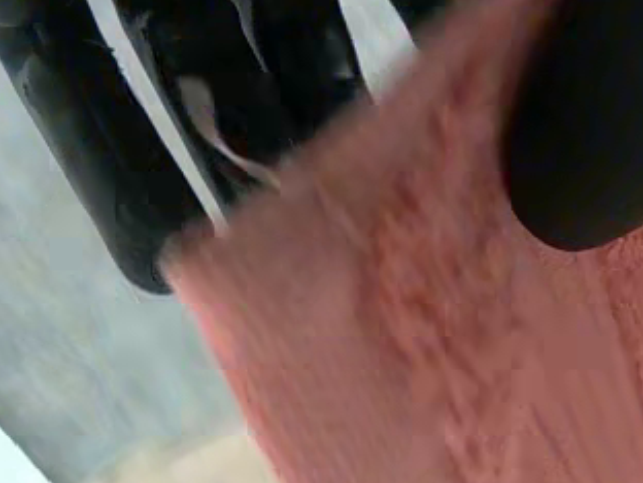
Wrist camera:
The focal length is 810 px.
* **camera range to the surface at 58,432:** 29.0 inches
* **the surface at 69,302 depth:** 28.0 inches
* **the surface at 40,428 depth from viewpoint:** 28.8 inches
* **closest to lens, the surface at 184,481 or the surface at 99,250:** the surface at 184,481
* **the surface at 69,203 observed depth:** 27.3 inches
